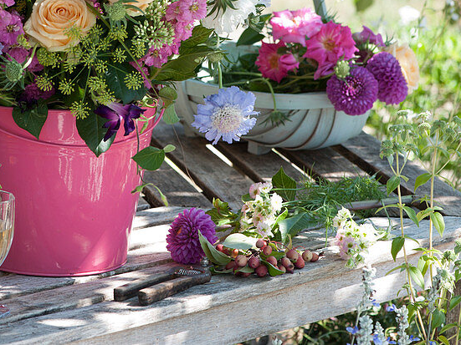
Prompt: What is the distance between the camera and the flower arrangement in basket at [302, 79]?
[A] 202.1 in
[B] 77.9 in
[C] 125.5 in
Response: B

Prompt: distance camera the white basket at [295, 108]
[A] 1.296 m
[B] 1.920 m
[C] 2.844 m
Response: B

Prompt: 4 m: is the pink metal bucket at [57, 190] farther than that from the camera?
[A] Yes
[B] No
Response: B

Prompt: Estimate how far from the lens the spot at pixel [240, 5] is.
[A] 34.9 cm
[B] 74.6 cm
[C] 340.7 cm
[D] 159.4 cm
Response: D

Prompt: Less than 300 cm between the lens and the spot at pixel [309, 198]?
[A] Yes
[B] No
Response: A

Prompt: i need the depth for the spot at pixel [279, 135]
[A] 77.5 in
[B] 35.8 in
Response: A

